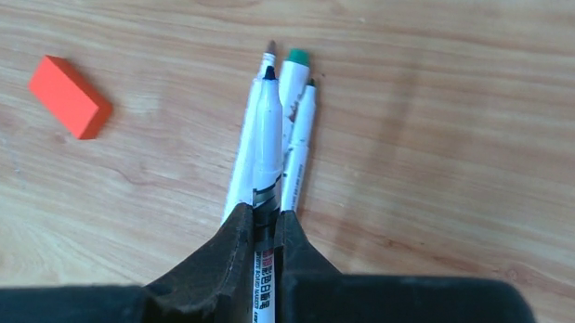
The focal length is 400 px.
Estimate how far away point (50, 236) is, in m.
0.26
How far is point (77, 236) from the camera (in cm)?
24.9
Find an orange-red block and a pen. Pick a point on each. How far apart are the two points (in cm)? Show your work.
Orange-red block: pixel (61, 89), depth: about 23.0 cm
Pen: pixel (268, 168), depth: about 12.8 cm
Difference across the image: about 13.2 cm
Depth difference = 23.0 - 12.8 = 10.2 cm
Straight-line distance = sqrt(difference across the image^2 + depth difference^2) = sqrt(13.2^2 + 10.2^2) = 16.7 cm
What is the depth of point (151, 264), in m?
0.23
